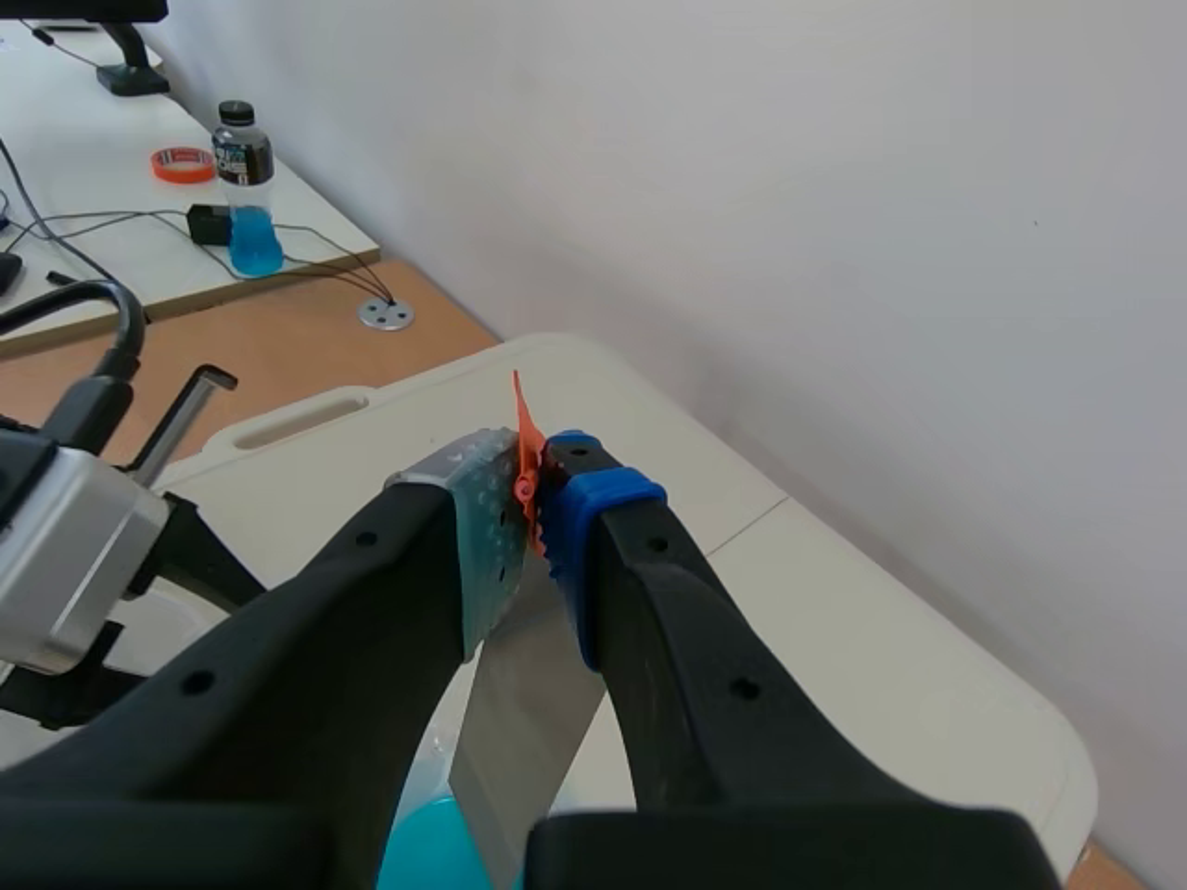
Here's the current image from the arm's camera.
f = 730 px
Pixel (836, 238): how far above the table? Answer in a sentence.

Its height is 5.5 inches.

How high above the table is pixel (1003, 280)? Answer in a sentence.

Its height is 6.9 inches.

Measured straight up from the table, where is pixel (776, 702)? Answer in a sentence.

Its height is 13.3 inches.

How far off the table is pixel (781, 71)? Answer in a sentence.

It's 9.4 inches up.

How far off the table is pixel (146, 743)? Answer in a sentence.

It's 13.1 inches up.

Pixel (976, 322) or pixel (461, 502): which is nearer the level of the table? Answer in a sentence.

Pixel (976, 322) is lower.

